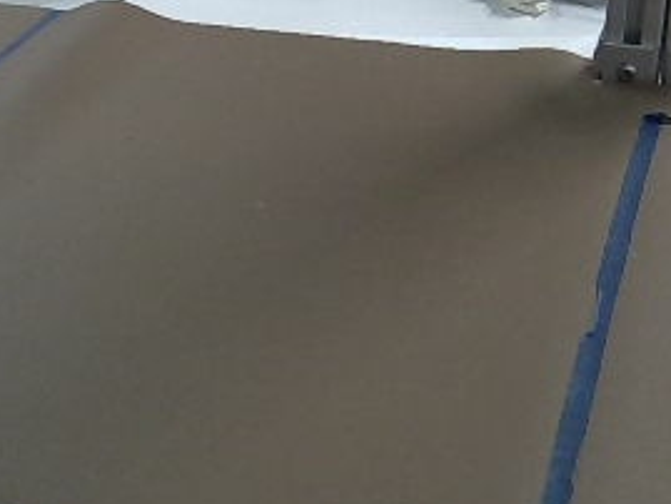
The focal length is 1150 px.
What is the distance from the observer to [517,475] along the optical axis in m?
0.424

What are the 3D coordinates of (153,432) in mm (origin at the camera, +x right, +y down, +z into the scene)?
(-71, 70, 450)

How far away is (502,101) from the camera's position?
64.8 centimetres

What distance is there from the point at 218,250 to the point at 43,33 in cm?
29.5

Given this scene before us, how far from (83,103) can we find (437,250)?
0.256 metres

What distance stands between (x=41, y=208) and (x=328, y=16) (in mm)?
466

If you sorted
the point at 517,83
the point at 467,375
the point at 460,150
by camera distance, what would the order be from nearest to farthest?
the point at 467,375 < the point at 460,150 < the point at 517,83

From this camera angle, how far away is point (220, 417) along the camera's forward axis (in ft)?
1.491

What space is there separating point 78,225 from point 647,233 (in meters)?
0.272

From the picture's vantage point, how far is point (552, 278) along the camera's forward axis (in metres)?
0.516

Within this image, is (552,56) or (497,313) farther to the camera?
(552,56)

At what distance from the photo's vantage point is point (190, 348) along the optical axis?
48.9 centimetres

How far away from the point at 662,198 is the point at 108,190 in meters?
0.276

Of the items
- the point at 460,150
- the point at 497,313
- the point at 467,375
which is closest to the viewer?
the point at 467,375

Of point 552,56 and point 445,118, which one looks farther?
point 552,56

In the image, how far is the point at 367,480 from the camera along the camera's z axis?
42.5 cm

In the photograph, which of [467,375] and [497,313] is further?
[497,313]

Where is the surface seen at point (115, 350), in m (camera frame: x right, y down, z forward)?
(-0.094, 0.042, 0.491)

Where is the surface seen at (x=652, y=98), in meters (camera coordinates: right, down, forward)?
(0.172, -0.084, 0.635)

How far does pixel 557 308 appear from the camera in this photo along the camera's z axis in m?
0.498

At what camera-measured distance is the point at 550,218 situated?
1.815ft

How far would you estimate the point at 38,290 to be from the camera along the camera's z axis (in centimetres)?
52.7
